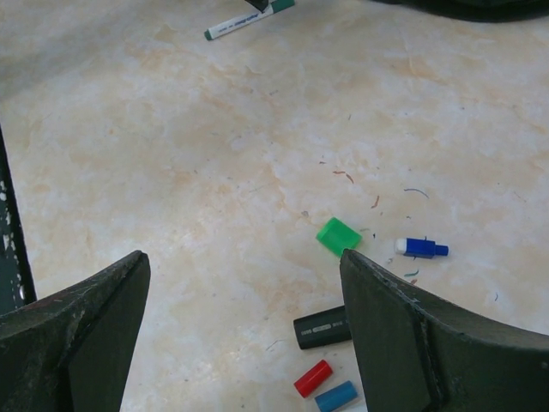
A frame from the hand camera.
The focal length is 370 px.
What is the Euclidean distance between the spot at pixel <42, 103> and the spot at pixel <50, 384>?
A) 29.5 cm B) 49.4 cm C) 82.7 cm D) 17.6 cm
B
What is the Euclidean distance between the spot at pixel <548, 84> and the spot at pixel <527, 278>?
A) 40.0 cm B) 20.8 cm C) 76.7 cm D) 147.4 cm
B
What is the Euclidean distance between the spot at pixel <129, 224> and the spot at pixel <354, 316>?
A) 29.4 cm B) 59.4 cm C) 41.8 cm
A
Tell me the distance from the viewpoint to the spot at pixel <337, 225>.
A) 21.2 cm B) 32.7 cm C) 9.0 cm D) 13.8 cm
B
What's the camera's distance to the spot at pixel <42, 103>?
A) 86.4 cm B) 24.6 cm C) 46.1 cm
C
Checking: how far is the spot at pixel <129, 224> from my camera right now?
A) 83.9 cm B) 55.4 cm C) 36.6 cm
C
